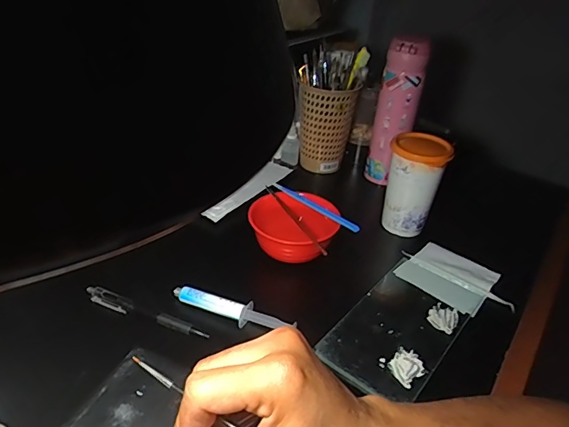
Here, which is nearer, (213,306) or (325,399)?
(325,399)

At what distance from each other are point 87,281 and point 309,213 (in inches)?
10.55

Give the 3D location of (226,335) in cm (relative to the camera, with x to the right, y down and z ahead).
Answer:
(-5.8, 12.2, 44.9)

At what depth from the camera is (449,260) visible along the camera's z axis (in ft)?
1.856

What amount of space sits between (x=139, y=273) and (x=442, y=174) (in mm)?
380

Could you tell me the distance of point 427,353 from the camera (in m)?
0.440

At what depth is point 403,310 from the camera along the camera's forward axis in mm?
489

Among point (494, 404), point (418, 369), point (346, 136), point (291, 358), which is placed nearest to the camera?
point (291, 358)

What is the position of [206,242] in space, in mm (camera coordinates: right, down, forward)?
(-105, 40, 610)

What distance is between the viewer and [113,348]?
425 mm

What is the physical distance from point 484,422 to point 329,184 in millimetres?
594

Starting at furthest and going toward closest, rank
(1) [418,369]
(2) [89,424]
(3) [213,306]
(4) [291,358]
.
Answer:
1. (3) [213,306]
2. (1) [418,369]
3. (2) [89,424]
4. (4) [291,358]

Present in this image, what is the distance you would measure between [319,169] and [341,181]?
0.090 metres

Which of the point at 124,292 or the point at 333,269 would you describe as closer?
the point at 124,292

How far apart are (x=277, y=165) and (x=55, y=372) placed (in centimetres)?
45.6

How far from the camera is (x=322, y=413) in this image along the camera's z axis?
0.235 metres

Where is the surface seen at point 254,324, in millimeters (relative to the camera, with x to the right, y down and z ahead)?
(-31, 113, 457)

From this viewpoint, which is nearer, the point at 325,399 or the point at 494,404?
the point at 325,399

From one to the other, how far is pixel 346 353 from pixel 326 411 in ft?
0.677

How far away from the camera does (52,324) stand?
0.452 metres

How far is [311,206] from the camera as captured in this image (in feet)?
1.857

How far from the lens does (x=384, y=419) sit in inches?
10.73

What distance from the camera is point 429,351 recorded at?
0.443 metres
